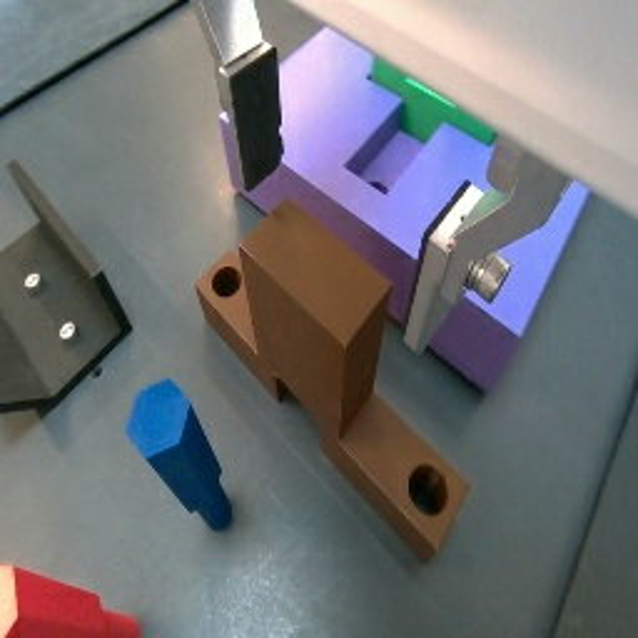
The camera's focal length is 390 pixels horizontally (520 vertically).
Estimate depth: the spot at x=392, y=78. I need it in cm. 28.8 cm.
Guess how far the spot at x=190, y=282 is from the lens. I need it in cm. 28.6 cm.
I want to know how far the spot at x=190, y=282 is from the blue peg at x=180, y=449. I need it in cm. 16.8 cm.
Depth-wise, how much farther is the spot at x=561, y=317 than the blue peg at x=180, y=449 in cm? 13.3 cm.
For the spot at x=586, y=392 and the spot at x=80, y=115, which is farther from the camera? The spot at x=80, y=115.
How far is the spot at x=80, y=115 to the spot at x=145, y=158 in cm? 9.4 cm.
Please verify whether the lens is less than 60 cm from the spot at x=145, y=158. (Y/N) Y.
